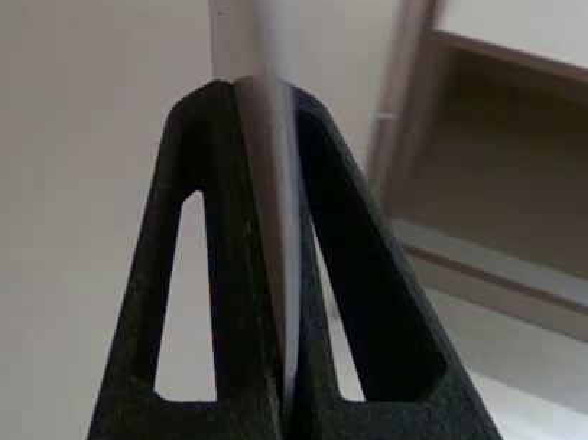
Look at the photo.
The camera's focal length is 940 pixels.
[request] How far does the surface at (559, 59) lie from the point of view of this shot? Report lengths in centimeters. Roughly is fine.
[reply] about 112 cm
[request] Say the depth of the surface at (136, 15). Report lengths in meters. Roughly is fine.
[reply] about 0.34 m
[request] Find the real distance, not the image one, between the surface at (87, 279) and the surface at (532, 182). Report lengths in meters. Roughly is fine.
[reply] about 1.19 m
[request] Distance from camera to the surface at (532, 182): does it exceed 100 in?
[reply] no
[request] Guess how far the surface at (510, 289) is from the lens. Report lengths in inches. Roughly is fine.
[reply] about 53 in
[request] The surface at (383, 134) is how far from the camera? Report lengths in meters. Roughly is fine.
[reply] about 1.16 m
